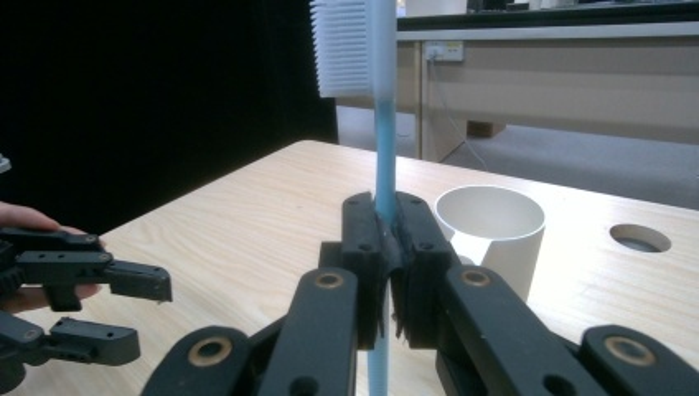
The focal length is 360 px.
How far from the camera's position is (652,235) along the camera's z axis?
0.36 meters

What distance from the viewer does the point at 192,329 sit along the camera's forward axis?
0.31 m

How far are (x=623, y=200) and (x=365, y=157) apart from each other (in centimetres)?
35.2

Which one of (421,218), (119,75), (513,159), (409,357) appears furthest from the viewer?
(513,159)

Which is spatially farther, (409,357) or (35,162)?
(35,162)

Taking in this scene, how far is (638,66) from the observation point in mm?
1233

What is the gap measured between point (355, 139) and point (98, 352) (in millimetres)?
2354

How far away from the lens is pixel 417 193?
18.69 inches

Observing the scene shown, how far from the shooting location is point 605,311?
0.934 ft

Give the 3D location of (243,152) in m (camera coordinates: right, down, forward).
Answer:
(-0.394, -0.168, 1.337)

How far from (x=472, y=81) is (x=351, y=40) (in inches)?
64.75

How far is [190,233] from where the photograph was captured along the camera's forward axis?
444 mm

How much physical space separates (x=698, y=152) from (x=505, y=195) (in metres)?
2.34

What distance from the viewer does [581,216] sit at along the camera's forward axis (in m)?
0.40

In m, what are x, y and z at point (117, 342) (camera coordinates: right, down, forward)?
(-0.121, 0.076, 0.186)

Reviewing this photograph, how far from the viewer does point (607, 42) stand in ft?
4.09

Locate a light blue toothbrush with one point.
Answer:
(381, 149)
